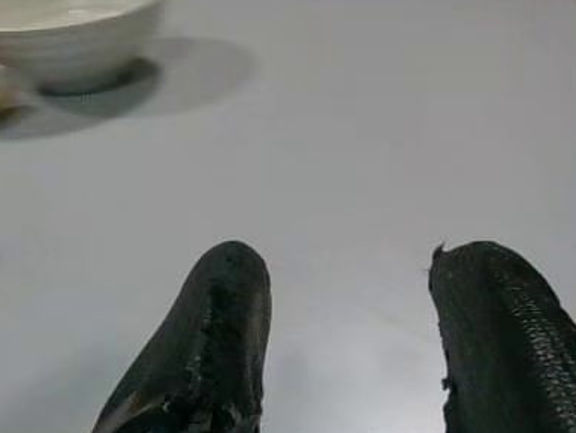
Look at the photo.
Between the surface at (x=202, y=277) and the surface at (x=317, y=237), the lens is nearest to the surface at (x=202, y=277).
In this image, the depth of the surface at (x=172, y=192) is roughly 33.9 cm.
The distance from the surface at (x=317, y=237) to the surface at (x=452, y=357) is 21.1 cm.
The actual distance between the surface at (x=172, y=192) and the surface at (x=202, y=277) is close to 26.1 cm.
